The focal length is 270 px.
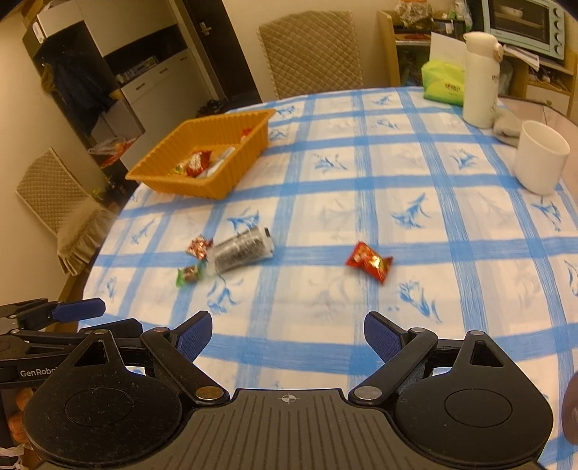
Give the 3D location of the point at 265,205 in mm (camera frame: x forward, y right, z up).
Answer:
(387, -34, 65)

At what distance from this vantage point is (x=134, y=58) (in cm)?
182.6

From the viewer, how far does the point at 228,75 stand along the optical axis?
274.8 centimetres

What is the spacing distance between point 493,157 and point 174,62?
301.8 centimetres

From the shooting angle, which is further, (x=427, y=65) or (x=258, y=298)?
(x=427, y=65)

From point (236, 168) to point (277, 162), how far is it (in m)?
0.074

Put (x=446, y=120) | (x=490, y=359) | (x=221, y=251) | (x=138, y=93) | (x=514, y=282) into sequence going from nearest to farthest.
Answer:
(x=490, y=359) → (x=514, y=282) → (x=221, y=251) → (x=446, y=120) → (x=138, y=93)

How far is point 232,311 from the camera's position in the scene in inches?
11.63

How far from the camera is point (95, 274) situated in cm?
42.3

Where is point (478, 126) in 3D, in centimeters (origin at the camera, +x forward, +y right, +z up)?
(37.4, 35.5, 23.1)

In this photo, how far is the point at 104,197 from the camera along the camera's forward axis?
1910 mm

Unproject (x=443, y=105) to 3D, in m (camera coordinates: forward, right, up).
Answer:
(0.446, 0.331, 0.309)

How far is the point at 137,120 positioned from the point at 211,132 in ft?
6.470

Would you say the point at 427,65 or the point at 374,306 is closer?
the point at 374,306

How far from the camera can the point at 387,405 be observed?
5.6cm

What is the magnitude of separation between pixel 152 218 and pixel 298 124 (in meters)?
0.347

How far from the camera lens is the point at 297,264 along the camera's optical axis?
0.310 metres

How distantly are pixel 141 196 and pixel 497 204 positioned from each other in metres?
0.664

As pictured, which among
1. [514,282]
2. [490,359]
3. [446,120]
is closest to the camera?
[490,359]

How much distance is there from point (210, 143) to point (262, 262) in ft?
1.251

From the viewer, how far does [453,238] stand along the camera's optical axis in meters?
0.270

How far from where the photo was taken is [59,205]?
56.55 inches

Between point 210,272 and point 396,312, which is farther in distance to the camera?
point 210,272
